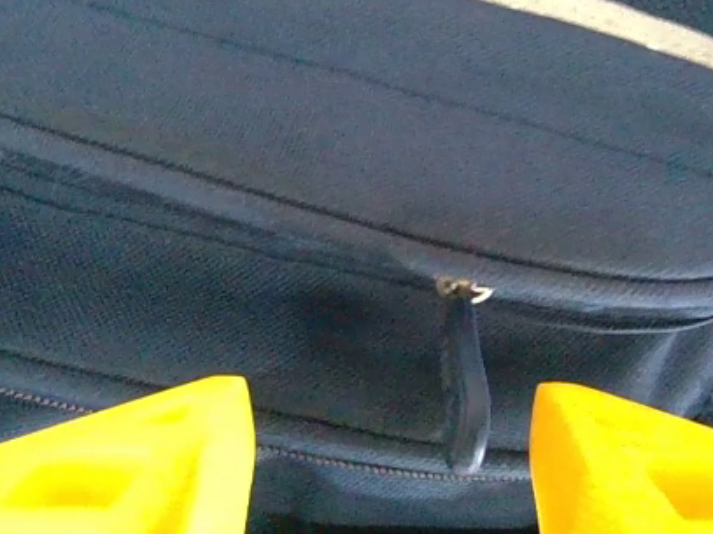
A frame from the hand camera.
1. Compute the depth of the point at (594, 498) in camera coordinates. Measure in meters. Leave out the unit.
0.069
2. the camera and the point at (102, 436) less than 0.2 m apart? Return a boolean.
True
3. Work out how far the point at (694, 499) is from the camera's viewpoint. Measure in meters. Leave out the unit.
0.074
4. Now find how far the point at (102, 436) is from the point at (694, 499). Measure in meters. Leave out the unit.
0.064
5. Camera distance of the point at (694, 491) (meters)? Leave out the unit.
0.073
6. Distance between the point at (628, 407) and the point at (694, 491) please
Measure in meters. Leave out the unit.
0.012
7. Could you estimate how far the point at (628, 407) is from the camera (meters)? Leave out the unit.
0.083
